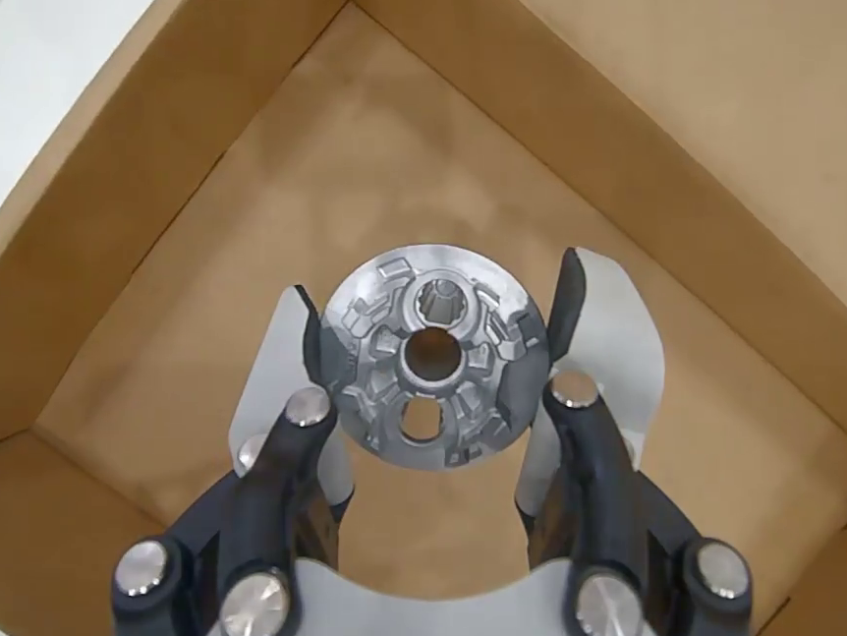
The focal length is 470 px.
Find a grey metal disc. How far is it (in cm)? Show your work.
Location: (435, 369)
Endpoints: (435, 245), (435, 469)
Size in the image = 469 − 245 = 224 px
Real size ≈ 5.3 cm
Depth = focal length × real size / size in the image = 470 × 5.3 / 224 = 11.1 cm
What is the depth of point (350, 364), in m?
0.11
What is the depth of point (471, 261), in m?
0.11
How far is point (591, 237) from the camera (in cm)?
18.6
